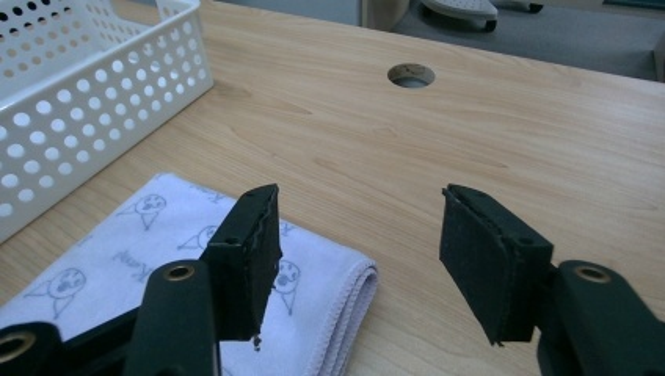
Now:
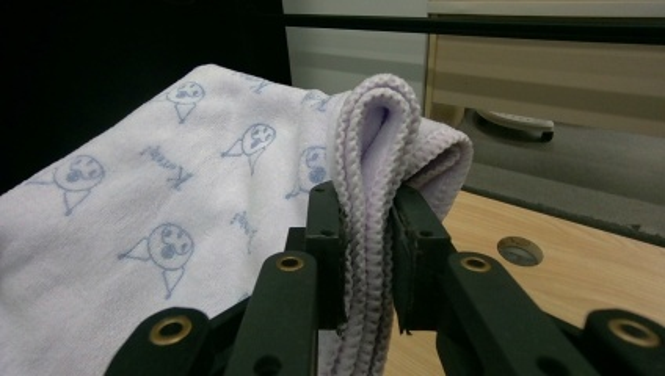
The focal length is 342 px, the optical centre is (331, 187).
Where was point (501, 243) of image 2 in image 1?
[394, 72]
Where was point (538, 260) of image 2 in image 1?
[428, 82]
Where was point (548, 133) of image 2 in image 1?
[491, 22]
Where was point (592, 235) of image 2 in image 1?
[490, 58]
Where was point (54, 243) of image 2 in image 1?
out of view
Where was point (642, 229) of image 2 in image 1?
hidden
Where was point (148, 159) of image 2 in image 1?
moved
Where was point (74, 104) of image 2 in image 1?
out of view
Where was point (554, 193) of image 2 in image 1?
hidden
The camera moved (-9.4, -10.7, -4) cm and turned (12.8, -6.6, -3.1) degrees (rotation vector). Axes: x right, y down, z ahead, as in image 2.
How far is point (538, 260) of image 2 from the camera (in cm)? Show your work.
Same point in image 1: (428, 82)
Lens distortion: small
Corrected for the turn = (428, 82) rotated by (-12.8, 6.6, 3.1) degrees = (471, 165)
Parallax in y = 165 - 260 = -95 px
Pixels from centre = 165 - 187 = -22 px
Depth = (focal length * move down - pixels from centre * move ahead) / parallax = (342 * (-10.7) - (-22) * (-4)) / (-95) = (-3659.4 - 88) / (-95) = -3747.4 / (-95) = 39.4 cm
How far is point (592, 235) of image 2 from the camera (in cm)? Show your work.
Same point in image 1: (490, 58)
Lens distortion: small
Corrected for the turn = (490, 58) rotated by (-12.8, 6.6, 3.1) degrees = (535, 144)
Parallax in y = 144 - 235 = -91 px
Pixels from centre = 144 - 187 = -43 px
Depth = (focal length * move down - pixels from centre * move ahead) / parallax = (342 * (-10.7) - (-43) * (-4)) / (-91) = (-3659.4 - 172) / (-91) = -3831.4 / (-91) = 42.1 cm
